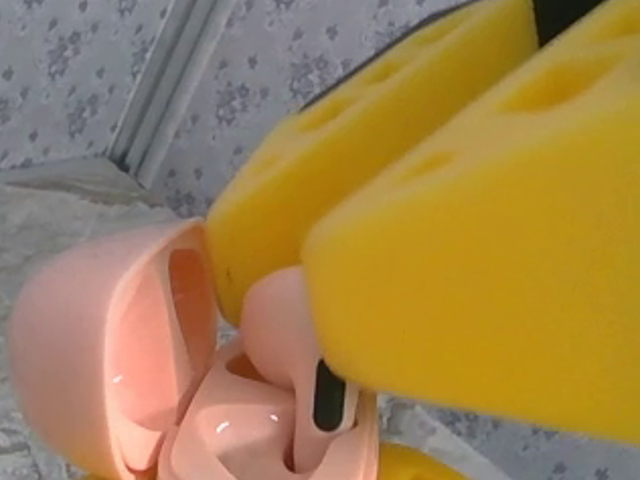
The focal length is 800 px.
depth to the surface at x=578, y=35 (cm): 8
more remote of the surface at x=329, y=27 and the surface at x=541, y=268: surface at x=329, y=27
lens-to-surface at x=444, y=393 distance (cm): 7
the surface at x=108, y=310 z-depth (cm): 7
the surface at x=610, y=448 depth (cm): 69
